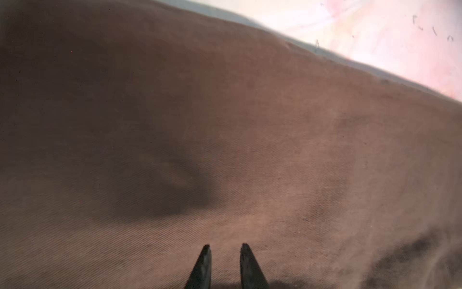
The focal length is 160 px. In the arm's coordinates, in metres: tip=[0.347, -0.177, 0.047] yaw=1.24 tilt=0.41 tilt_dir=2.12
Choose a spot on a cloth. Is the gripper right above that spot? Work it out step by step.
Cloth: pixel (249, 125)
Going straight down, the gripper lands at: (211, 217)
Offset right in the picture ~ 0.029 m
Offset up in the picture ~ 0.067 m
Picture right, in the arm's axes = (cos(yaw), sin(yaw)) = (cos(1.24), sin(1.24)) = (0.325, 0.946)
Picture up, in the arm's axes = (-sin(yaw), cos(yaw)) = (-0.946, 0.325)
Move = offset right * picture right + offset up * picture up = 0.029 * (0.325, 0.946) + 0.067 * (-0.946, 0.325) = (-0.054, 0.049) m
Target = tip + move = (0.347, -0.177) + (-0.054, 0.049) = (0.293, -0.128) m
Distance to move = sqrt((-0.054)**2 + 0.049**2) = 0.073 m
Lined up (within 0.02 m)? 0.073 >= 0.02, so no
